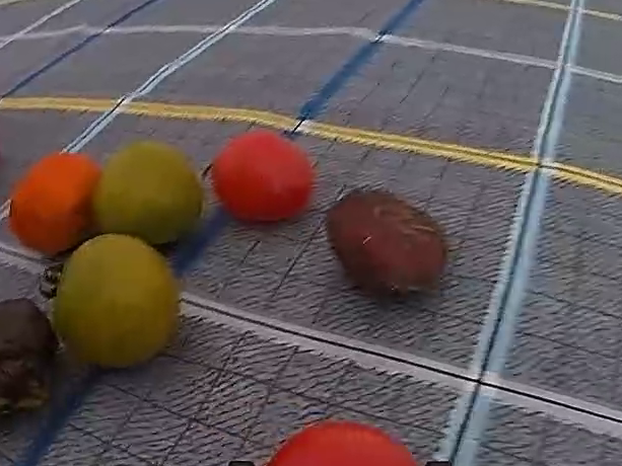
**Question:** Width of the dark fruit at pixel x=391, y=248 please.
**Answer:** Around 3.4 centimetres

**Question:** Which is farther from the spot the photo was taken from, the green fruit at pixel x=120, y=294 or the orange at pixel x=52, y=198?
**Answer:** The orange

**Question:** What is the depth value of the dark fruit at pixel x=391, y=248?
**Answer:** Around 17.0 centimetres

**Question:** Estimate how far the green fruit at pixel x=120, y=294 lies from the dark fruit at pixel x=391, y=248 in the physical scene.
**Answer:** Around 7.4 centimetres

